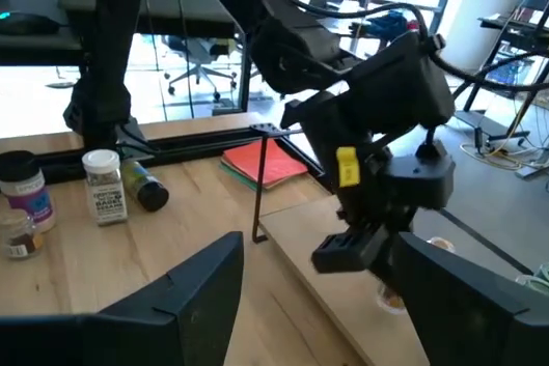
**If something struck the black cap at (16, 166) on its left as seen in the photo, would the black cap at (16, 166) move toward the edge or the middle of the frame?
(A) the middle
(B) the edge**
(A) the middle

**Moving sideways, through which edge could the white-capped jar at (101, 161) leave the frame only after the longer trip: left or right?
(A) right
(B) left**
(A) right

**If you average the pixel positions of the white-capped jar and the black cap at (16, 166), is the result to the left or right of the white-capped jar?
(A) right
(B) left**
(B) left

